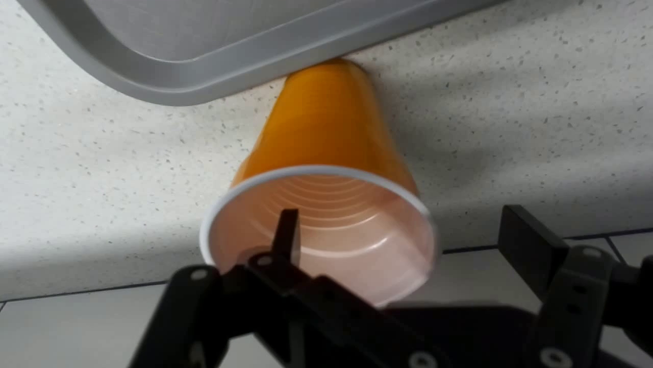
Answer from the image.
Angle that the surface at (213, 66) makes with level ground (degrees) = 53
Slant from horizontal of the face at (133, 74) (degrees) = 48
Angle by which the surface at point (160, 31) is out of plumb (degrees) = 90
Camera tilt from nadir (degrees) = 44
